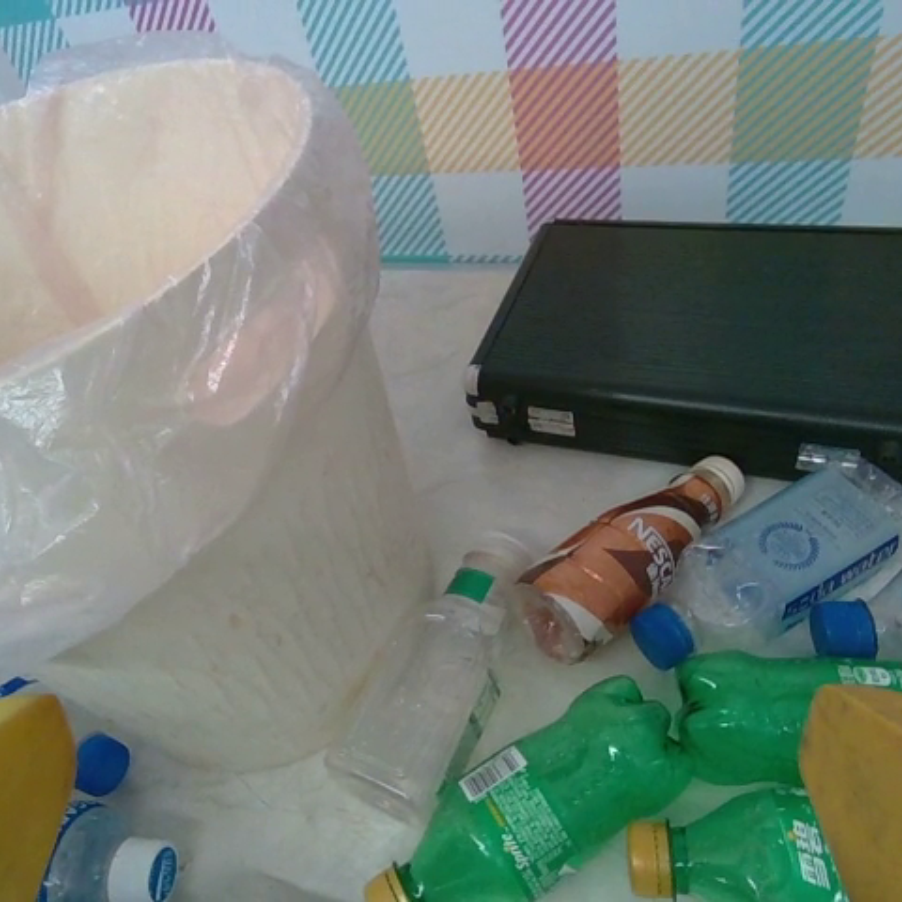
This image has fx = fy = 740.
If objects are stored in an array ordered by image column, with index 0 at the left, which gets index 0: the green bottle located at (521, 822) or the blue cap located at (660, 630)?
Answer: the green bottle
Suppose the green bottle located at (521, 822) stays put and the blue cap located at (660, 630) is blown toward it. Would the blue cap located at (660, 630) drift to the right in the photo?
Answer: no
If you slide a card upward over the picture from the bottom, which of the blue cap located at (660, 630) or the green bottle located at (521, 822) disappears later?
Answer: the blue cap
